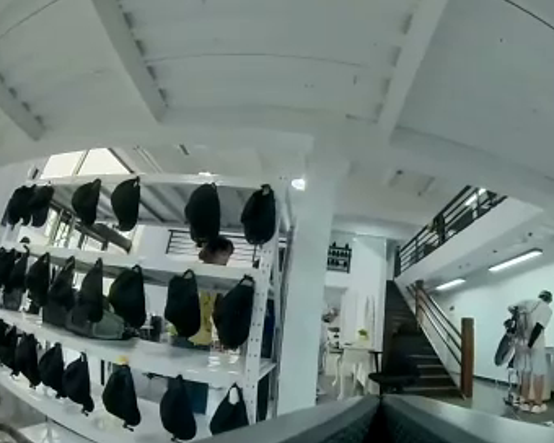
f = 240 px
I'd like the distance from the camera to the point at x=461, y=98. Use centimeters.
It's roughly 139.9 cm from the lens.
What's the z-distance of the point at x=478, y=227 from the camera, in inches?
Estimated at 116.7 in.
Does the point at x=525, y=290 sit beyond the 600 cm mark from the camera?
No
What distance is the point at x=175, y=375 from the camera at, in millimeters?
Around 893 mm.
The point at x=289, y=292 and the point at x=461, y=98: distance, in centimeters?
Estimated: 179.3 cm.
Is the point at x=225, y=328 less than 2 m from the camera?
Yes
